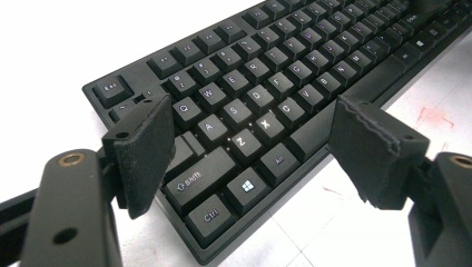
What gripper opening do I need for the Shift key at (192, 186)? Answer in cm. Tell me briefly.
Answer: My estimate is 1.8 cm.
Let me know the length of the Shift key at (192, 186). Answer in cm. Tell me briefly.
Answer: My estimate is 3.9 cm.
Looking at this photo, is the Shift key at (192, 186) or the keyboard at (254, 75) farther from where the picture was taken? Tell me briefly.
Answer: The keyboard is the more distant one.
